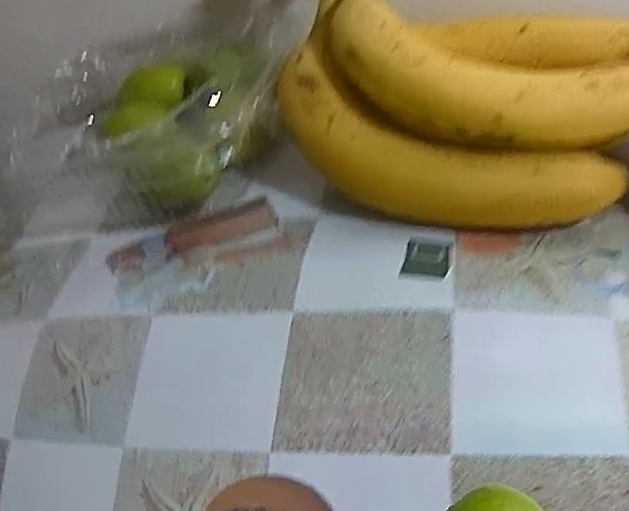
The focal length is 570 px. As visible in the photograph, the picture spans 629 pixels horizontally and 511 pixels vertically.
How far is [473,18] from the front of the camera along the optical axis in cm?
32.5

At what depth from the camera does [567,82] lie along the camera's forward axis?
0.741 ft

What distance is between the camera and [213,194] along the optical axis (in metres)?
0.310

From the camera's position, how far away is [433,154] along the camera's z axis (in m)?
0.250

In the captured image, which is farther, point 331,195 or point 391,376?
point 331,195

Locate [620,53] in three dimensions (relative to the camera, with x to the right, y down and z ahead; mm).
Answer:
(141, -112, 248)

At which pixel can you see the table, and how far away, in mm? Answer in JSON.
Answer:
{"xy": [538, 379], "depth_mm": 199}

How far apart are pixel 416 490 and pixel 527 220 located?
0.130 metres

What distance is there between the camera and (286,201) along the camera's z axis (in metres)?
0.298

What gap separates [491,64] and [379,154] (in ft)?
0.237

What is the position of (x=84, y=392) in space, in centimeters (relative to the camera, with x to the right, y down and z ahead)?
(-10.7, 5.4, 24.1)

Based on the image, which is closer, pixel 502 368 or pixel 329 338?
pixel 502 368

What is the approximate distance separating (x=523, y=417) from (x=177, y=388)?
5.51 inches

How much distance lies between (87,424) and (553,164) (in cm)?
23.1

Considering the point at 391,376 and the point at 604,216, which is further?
the point at 604,216

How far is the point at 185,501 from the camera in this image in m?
0.199

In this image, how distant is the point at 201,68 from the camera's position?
0.346m

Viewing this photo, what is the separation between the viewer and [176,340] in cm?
24.7
